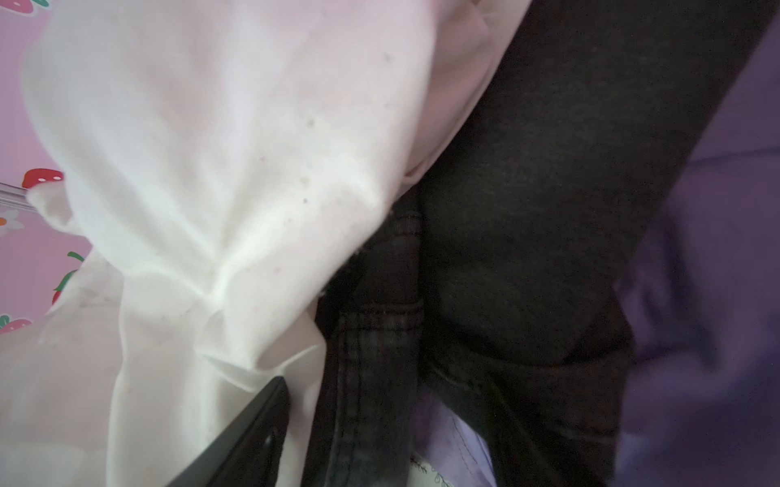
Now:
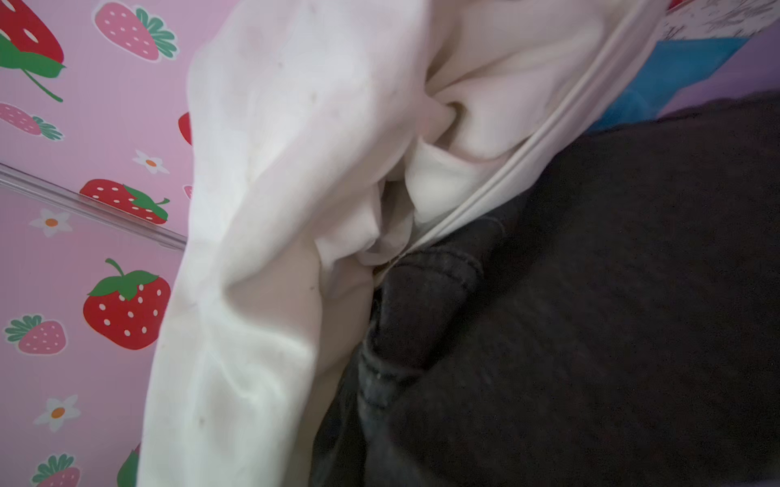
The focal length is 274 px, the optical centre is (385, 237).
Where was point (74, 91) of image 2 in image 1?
out of view
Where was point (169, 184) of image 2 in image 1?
hidden
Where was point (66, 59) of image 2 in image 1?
out of view
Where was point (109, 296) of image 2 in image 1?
hidden
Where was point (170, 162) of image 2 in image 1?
hidden
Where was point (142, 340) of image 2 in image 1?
hidden
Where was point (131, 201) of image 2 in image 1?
hidden
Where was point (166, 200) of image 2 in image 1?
hidden
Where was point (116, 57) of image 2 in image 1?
out of view
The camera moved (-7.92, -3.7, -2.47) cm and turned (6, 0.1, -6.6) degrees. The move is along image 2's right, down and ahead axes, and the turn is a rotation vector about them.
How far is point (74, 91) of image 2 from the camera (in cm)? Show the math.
In image 1: out of view, so can't triangulate
Depth by eye ≈ 43.7 cm
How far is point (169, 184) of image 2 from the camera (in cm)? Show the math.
In image 1: hidden, so can't triangulate
Depth by eye ≈ 61.7 cm
